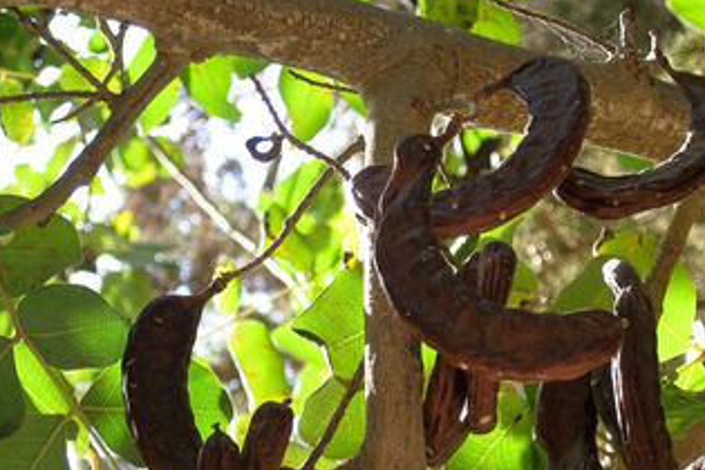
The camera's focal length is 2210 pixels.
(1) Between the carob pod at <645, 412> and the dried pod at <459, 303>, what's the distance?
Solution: They're about 4.8 in apart.
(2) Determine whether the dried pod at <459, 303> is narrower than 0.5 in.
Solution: no
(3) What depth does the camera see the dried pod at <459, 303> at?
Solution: About 30.9 in.
